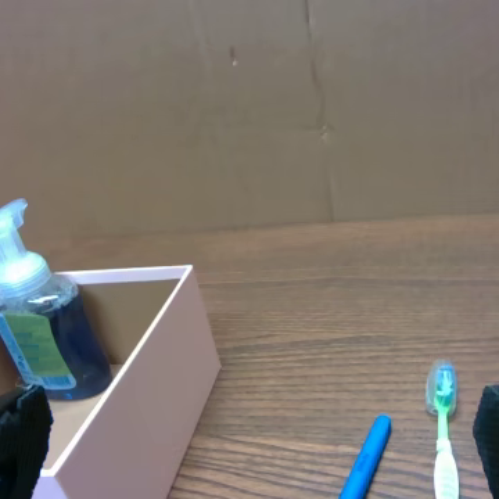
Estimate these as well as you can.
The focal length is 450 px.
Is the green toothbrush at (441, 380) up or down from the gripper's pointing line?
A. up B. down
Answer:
B
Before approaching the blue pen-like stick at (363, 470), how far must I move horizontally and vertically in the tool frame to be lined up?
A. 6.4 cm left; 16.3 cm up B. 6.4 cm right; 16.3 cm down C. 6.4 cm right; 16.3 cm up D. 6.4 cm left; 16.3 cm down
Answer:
B
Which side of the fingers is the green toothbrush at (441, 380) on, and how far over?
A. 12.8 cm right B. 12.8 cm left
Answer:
A
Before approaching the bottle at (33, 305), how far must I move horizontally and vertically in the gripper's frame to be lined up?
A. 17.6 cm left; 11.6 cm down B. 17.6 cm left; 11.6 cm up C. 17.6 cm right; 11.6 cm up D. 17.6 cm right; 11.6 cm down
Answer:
A
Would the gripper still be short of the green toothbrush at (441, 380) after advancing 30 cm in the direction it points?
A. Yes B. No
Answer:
B
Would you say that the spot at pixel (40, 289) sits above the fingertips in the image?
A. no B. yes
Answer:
B
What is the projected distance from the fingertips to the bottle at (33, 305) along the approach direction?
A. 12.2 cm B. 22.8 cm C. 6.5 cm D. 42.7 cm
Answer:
B
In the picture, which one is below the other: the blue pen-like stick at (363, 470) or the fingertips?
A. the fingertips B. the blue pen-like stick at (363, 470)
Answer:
B
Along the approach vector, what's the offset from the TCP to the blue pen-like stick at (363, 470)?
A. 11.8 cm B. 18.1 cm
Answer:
A
